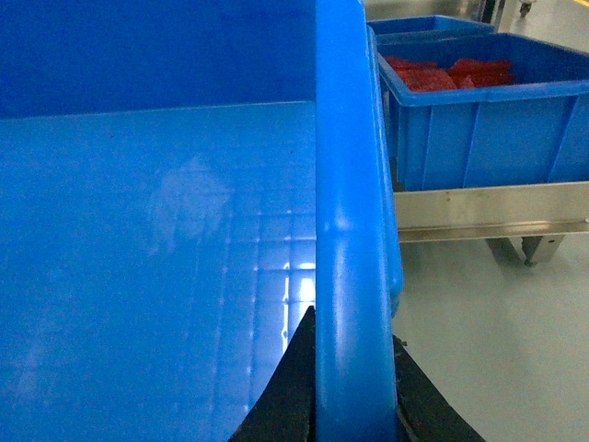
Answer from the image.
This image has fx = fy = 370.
> Is distance camera to the spot at pixel x=232, y=425 smaller than 0.1 m?
no
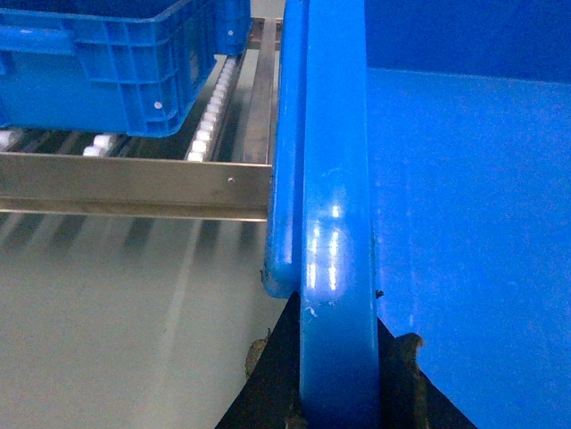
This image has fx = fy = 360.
> Is distance camera to the spot at pixel x=398, y=182 smaller than 0.16 m?
no
